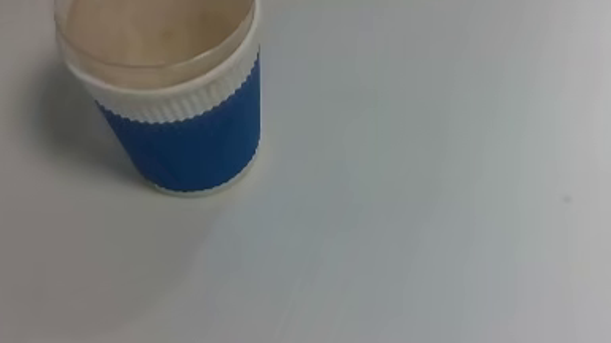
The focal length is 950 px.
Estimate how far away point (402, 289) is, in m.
0.37
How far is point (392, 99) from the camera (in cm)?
43.0
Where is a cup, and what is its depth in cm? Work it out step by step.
Position in the image: (184, 118)
Opposite edges: (64, 59), (257, 59)
Size in the image = 257 − 64 = 193 px
True size ≈ 6.8 cm
Depth = focal length × true size ÷ size in the image = 950 × 6.8 ÷ 193 = 33.5 cm
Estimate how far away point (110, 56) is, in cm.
35.2
